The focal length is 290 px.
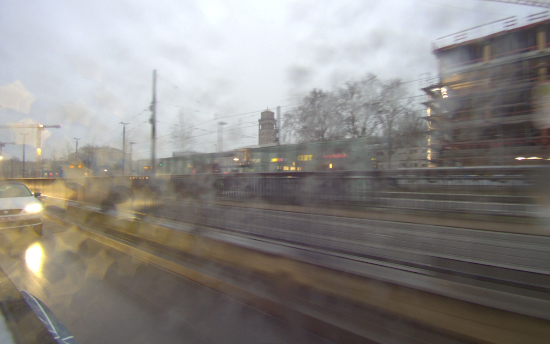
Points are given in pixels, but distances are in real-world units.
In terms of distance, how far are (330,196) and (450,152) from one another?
3514 centimetres

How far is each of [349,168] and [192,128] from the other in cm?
1129

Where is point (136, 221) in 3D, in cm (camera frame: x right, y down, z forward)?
(-958, 347, 2038)

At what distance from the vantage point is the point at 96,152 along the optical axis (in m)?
33.2

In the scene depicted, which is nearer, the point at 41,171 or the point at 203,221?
the point at 203,221

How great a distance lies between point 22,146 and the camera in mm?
8573

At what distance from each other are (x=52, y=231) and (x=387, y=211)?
9823 mm

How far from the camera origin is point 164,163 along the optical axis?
23195mm

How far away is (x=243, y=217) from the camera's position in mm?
12531

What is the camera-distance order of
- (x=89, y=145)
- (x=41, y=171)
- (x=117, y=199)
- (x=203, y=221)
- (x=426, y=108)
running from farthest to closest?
(x=41, y=171), (x=426, y=108), (x=89, y=145), (x=203, y=221), (x=117, y=199)

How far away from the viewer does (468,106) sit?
41.4 meters

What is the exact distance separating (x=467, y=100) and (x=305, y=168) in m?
37.9

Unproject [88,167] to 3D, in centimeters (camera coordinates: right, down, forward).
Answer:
(-2404, -43, 3778)

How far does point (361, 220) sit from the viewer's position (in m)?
8.83

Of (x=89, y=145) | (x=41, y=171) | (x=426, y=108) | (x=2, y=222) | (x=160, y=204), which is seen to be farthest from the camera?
(x=41, y=171)

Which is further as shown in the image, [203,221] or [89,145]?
[89,145]

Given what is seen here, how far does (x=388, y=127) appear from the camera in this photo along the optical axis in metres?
59.7

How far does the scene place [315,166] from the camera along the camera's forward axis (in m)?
13.3

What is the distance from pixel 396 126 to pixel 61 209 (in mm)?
55279

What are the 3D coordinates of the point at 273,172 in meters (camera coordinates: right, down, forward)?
(0.17, 0.06, 15.36)

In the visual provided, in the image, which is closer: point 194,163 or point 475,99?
point 194,163

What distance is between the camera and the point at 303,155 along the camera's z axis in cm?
1227

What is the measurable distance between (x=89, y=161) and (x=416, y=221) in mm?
35732
